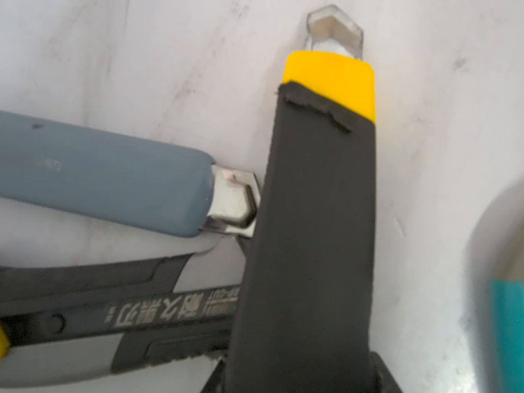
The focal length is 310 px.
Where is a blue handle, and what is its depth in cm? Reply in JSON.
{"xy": [123, 179], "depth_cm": 9.8}
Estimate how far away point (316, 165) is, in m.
0.080
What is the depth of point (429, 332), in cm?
9.5
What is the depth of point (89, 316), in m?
0.091
